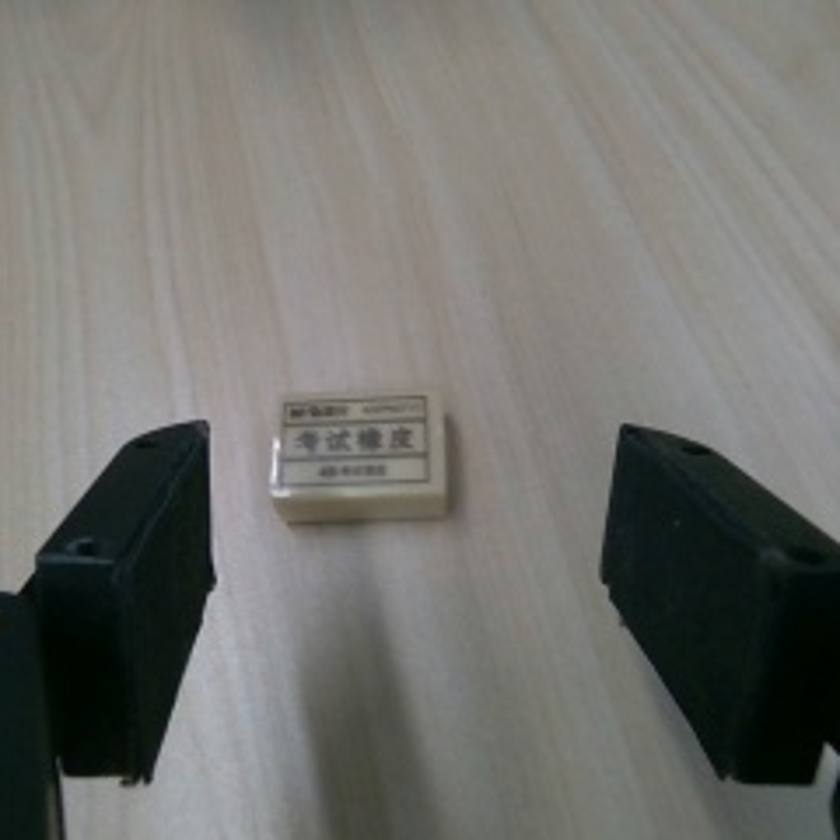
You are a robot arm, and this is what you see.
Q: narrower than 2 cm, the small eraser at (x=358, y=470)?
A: no
